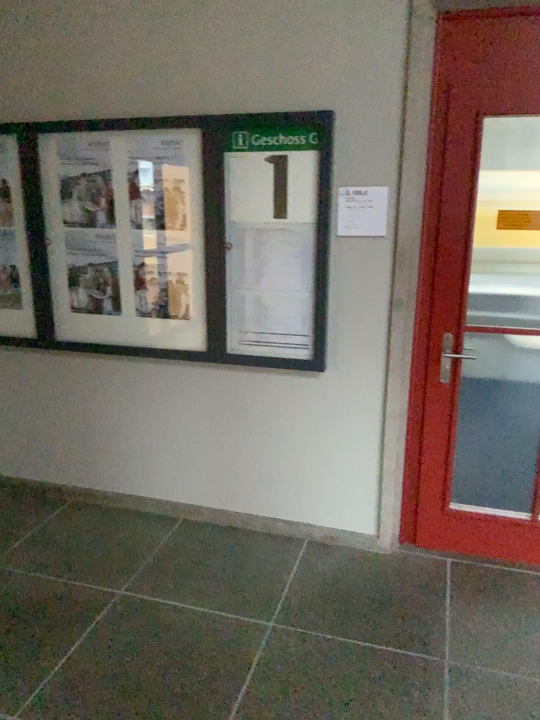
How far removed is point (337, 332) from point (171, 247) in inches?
35.3

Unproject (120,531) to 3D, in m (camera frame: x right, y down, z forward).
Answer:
(-0.75, 0.91, 3.03)

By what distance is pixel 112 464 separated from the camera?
3293 millimetres

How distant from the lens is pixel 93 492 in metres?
3.36

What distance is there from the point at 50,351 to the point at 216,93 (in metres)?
1.60

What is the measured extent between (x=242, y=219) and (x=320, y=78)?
26.8 inches

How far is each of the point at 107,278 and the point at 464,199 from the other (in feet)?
5.70

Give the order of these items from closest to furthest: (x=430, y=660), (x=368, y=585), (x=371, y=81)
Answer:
(x=430, y=660), (x=371, y=81), (x=368, y=585)

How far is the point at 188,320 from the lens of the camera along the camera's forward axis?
2.95 meters

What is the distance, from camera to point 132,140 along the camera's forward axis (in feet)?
9.21

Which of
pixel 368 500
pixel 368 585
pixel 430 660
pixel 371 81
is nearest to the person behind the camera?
pixel 430 660

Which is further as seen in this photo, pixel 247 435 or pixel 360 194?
pixel 247 435

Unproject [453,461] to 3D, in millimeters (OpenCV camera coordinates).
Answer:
(864, 513, 2814)

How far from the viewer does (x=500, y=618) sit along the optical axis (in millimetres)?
2422

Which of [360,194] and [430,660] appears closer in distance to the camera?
[430,660]

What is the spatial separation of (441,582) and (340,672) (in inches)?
28.9

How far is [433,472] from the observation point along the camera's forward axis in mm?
2814

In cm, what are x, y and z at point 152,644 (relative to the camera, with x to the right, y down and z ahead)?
(-44, 111, 227)

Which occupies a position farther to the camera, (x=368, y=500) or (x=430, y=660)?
(x=368, y=500)

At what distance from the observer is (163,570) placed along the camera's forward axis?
2711 millimetres

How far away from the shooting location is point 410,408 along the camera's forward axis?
277 cm

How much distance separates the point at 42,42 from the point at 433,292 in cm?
217

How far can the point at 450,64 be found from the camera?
2426 millimetres
